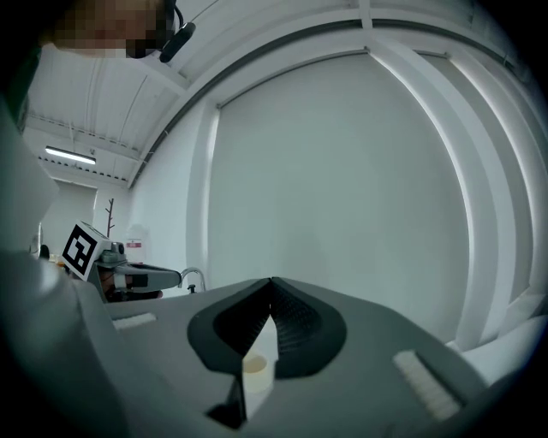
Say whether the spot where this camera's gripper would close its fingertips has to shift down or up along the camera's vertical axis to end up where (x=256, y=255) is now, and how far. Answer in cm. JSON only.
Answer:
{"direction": "down", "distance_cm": 16.4}

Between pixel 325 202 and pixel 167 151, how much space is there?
1958 millimetres

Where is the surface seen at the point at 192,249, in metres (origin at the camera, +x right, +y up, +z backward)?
(-0.582, -0.243, -0.840)

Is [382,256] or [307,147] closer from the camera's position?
[382,256]

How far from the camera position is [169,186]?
3.511 ft

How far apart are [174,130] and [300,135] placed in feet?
6.176

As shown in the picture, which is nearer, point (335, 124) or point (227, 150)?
point (335, 124)

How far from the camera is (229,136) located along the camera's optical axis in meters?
0.990

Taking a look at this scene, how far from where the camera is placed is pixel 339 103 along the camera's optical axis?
592 millimetres

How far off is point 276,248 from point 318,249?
0.670 feet

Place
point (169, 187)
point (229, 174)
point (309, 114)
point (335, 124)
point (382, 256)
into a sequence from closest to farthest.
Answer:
point (382, 256) < point (335, 124) < point (309, 114) < point (229, 174) < point (169, 187)

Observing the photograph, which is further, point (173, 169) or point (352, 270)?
point (173, 169)

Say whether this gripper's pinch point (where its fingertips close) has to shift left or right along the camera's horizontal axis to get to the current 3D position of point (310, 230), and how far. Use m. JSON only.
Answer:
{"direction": "right", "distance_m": 0.183}

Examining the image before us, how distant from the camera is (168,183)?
1.099 m

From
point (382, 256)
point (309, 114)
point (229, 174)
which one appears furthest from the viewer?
point (229, 174)

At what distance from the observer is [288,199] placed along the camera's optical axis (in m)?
0.655

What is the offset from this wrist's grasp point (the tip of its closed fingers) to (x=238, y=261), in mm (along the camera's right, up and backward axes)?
(-198, -221, -640)

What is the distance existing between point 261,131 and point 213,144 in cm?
55.8

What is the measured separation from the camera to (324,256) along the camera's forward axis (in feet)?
1.759

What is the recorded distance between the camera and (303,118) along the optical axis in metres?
0.687

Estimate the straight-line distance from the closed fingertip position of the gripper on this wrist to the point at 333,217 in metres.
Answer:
0.521

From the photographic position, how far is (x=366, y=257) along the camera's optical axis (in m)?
0.456

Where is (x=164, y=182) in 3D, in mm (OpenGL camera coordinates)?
(-1181, 369, -1161)

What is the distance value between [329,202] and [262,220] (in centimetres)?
35.8

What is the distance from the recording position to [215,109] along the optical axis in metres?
1.157

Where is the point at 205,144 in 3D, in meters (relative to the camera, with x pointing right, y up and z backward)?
(-0.619, 0.673, -1.041)

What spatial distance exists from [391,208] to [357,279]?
334 mm
